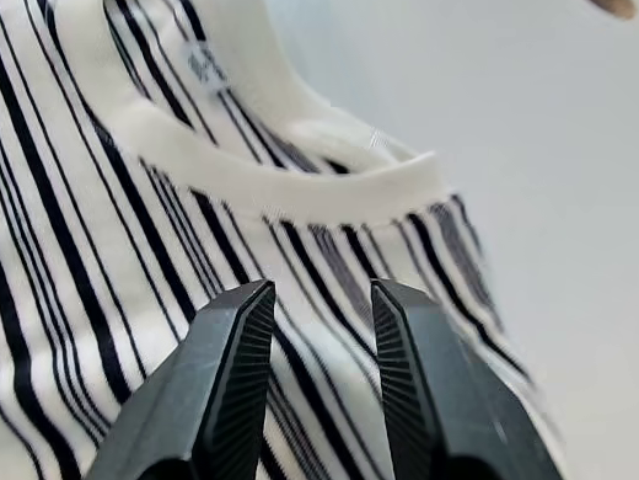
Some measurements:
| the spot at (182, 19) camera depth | 15.6 centimeters |
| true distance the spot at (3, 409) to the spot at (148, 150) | 9.0 centimeters |
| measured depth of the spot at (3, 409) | 9.2 centimeters |
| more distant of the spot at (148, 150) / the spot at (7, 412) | The spot at (148, 150) |
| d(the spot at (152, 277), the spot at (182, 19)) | 10.5 centimeters |
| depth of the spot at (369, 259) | 13.7 centimeters |
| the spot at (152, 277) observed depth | 12.6 centimeters |
